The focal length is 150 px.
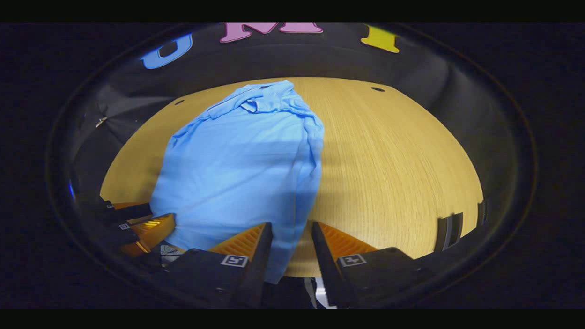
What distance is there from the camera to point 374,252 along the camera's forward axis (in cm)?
6.7

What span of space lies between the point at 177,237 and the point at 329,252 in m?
0.186

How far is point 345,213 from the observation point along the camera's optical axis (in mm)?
156

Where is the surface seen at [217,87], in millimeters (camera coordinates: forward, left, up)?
(615, 394, 464)

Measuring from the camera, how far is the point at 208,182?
0.194m

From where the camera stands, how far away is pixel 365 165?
0.664ft

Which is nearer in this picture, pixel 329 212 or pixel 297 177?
pixel 329 212

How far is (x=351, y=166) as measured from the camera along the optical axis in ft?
0.664

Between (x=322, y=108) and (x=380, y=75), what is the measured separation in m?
0.507

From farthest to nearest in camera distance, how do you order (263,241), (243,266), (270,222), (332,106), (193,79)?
(193,79), (332,106), (270,222), (263,241), (243,266)

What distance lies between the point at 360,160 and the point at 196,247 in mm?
264

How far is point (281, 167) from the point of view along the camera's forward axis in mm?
208

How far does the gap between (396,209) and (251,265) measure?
179mm

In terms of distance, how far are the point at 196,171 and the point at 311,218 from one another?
194 millimetres

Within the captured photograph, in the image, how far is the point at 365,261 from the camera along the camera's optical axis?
6.1 cm

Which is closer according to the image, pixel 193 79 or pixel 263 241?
pixel 263 241

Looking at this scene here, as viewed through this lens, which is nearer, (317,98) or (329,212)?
(329,212)

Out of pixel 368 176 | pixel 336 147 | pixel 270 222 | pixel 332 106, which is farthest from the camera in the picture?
pixel 332 106

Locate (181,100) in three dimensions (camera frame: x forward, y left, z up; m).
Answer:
(0.562, 0.590, 0.393)

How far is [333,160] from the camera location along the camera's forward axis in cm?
21.1

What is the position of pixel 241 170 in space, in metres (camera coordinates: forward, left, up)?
(0.208, 0.074, -0.009)

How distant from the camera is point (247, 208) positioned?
167mm

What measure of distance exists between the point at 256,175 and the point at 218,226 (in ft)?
0.305
